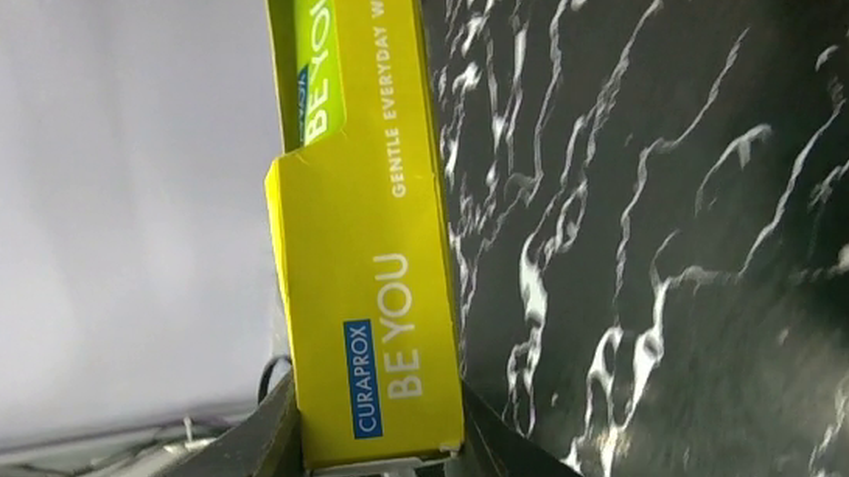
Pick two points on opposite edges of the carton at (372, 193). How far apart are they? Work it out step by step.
Real size: about 3.4 cm
Opposite edges: (268, 206), (440, 186)
Apparent size = sqrt((440 - 268)^2 + (206 - 186)^2) = 173 px
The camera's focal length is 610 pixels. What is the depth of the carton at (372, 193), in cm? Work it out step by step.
Distance from the camera = focal length * real size / apparent size = 610 * 3.4 / 173 = 12.0 cm
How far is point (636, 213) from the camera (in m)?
0.191
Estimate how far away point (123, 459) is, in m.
0.752
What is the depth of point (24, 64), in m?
0.467
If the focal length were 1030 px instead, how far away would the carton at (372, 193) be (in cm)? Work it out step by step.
Distance from the camera = focal length * real size / apparent size = 1030 * 3.4 / 173 = 20.2 cm
